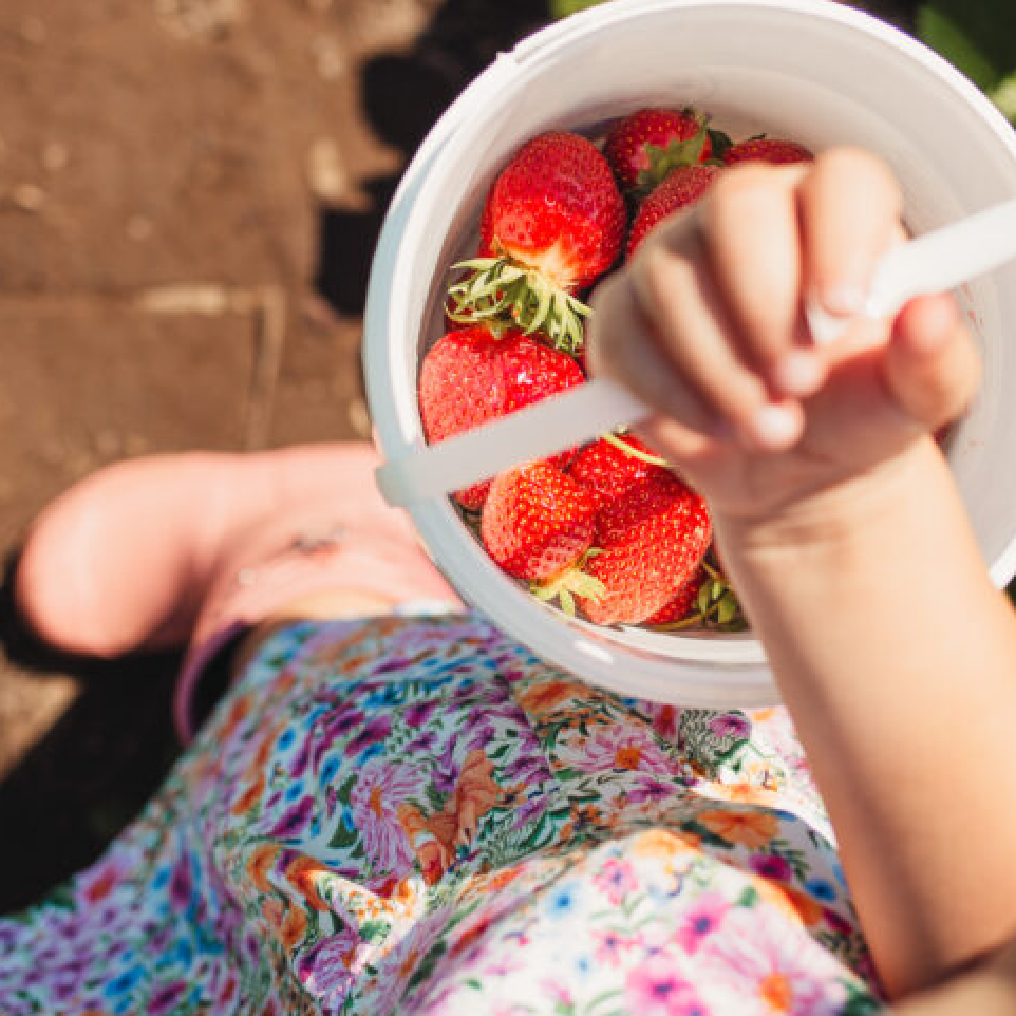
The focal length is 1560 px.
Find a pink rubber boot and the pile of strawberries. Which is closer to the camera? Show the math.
Pink rubber boot: pixel (214, 552), depth ~ 56.0 cm
Pile of strawberries: pixel (535, 355), depth ~ 32.9 cm
Compare the depths: 32.9 < 56.0
Closer: pile of strawberries
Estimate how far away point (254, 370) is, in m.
0.596
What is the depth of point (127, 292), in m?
0.588
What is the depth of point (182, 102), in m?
0.594
